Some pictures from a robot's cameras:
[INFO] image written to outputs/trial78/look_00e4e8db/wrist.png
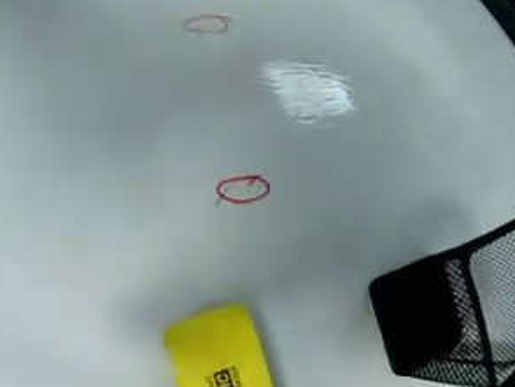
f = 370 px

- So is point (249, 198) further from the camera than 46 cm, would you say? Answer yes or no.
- No.
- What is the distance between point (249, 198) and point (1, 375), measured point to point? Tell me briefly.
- Roughly 19.7 cm in a straight line.
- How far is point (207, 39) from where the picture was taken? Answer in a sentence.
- It's roughly 29.0 cm from the lens.
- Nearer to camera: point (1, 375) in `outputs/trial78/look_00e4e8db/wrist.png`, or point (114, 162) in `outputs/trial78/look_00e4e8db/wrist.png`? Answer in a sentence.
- I'd say point (1, 375) in `outputs/trial78/look_00e4e8db/wrist.png`.
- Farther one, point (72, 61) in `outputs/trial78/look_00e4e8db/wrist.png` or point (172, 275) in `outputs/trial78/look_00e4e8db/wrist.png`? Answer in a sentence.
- I'd go with point (72, 61) in `outputs/trial78/look_00e4e8db/wrist.png`.
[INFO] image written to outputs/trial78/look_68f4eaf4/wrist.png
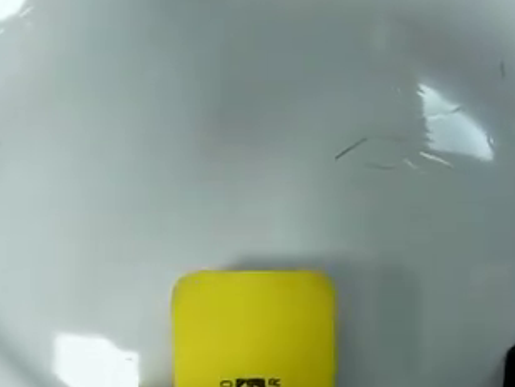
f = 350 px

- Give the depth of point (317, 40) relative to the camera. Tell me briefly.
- Depth: 16.5 cm.
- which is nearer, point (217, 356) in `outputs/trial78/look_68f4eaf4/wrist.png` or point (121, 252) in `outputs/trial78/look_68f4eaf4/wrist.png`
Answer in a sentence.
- The closer one is point (217, 356) in `outputs/trial78/look_68f4eaf4/wrist.png`.
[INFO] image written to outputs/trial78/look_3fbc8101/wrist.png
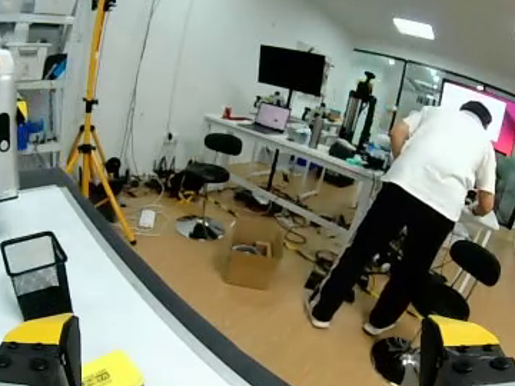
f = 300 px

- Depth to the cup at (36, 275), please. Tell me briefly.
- Around 25.8 cm.
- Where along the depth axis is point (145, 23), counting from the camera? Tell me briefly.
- Estimated at 230.4 cm.
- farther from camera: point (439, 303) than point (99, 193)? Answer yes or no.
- No.
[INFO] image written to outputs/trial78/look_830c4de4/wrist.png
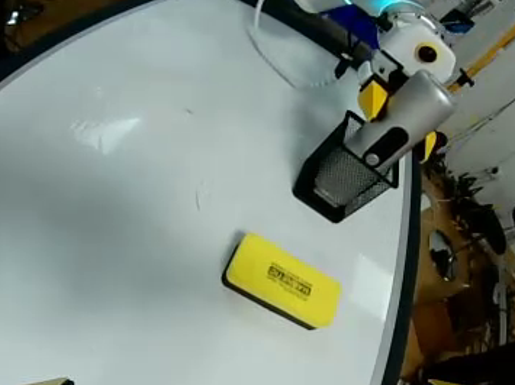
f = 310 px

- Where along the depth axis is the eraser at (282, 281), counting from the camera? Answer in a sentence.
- The depth is 26.3 cm.
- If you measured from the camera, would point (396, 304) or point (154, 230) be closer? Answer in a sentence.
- That would be point (154, 230).
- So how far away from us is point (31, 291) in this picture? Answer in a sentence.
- It's roughly 18.9 cm from the lens.
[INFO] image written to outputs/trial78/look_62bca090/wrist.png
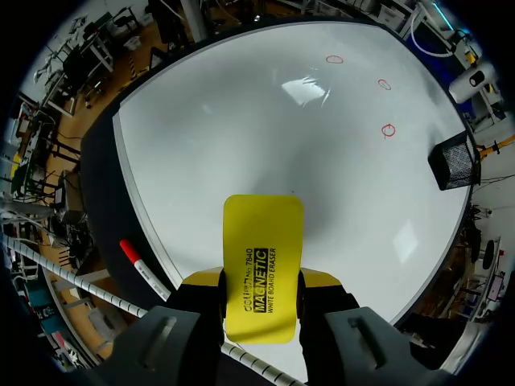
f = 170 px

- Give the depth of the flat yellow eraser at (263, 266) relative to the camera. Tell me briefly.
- Around 9.0 cm.
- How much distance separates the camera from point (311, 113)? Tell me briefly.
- 19.1 cm or so.
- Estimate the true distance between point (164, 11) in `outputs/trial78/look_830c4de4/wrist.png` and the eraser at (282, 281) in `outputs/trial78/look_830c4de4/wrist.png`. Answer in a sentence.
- They're about 51.4 cm apart.
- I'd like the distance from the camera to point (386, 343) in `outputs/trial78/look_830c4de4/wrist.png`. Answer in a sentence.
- I'd estimate 30.4 cm.
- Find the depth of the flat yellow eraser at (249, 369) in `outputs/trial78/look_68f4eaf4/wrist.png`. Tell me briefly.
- 9.3 cm or so.
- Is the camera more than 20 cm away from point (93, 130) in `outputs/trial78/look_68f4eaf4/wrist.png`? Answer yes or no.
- No.
